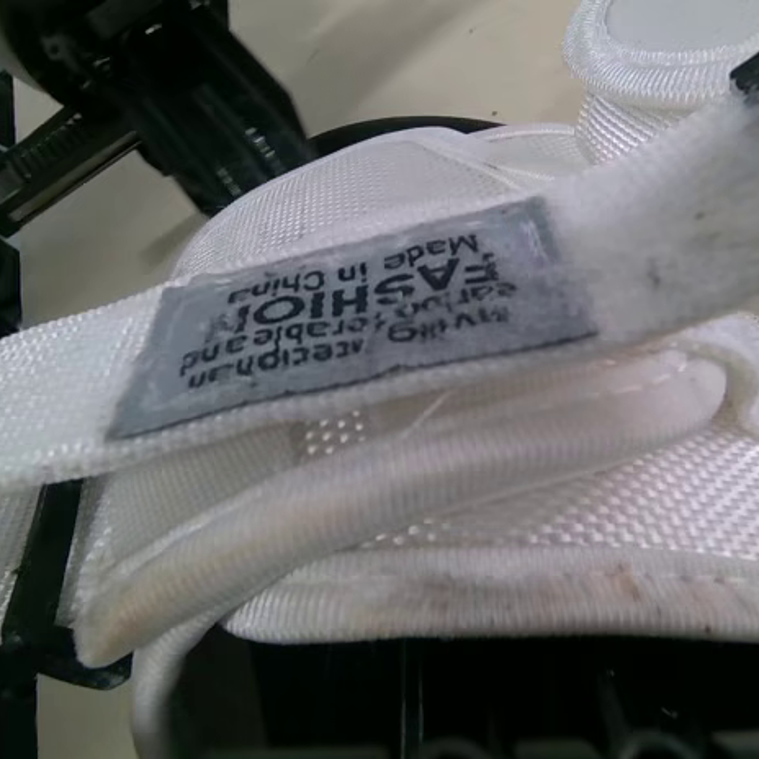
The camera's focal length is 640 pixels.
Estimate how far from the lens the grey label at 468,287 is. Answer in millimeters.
Approximately 60 mm

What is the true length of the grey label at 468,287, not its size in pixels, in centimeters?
Approximately 4.3 cm

